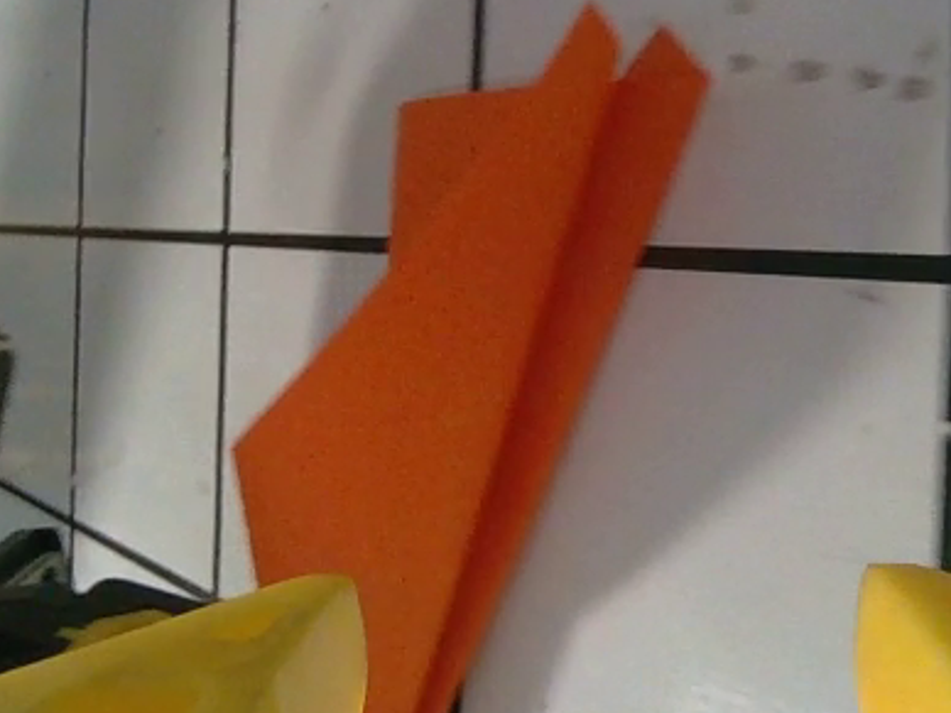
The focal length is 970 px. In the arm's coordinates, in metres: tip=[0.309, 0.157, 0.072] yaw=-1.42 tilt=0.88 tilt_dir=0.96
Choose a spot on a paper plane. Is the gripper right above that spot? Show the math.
Paper plane: at (498, 356)
Where the gripper would land: (884, 530)
Offset right in the picture ≈ -0.064 m
Offset up in the picture ≈ 0.026 m
Picture right, in the arm's axes = (cos(yaw), sin(yaw)) = (cos(-1.42), sin(-1.42)) = (0.150, -0.989)
Picture up, in the arm's axes = (-sin(yaw), cos(yaw)) = (0.989, 0.150)
Move = offset right × picture right + offset up × picture up = -0.064 × (0.150, -0.989) + 0.026 × (0.989, 0.150) = (0.016, 0.067) m
Target = tip + move = (0.309, 0.157) + (0.016, 0.067) = (0.325, 0.224) m
Distance to move = √(0.016² + 0.067²) = 0.069 m
Lined up (within 0.02 m)? 0.069 ≥ 0.02, so no
